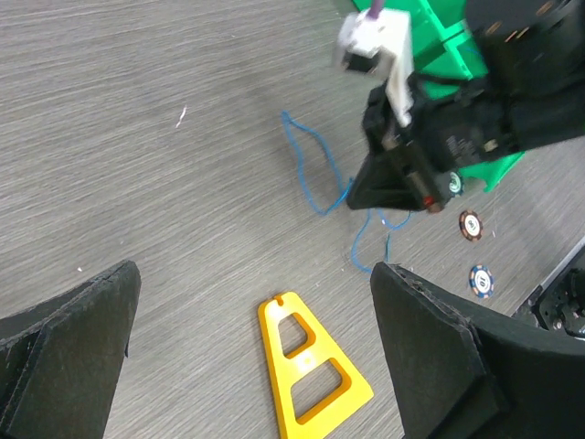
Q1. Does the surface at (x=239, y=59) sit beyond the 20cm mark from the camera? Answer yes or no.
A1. yes

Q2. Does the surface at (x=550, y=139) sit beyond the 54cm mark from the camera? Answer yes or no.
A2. no

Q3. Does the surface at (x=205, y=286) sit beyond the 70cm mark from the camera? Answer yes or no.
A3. no

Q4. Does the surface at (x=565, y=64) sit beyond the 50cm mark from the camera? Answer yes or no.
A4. no

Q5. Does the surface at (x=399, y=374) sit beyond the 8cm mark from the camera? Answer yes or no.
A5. yes

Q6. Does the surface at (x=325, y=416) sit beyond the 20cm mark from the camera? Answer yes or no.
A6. yes

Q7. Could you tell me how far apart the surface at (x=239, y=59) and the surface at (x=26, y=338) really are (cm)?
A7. approx. 37.8cm

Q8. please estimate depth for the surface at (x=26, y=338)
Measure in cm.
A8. approx. 7.3cm

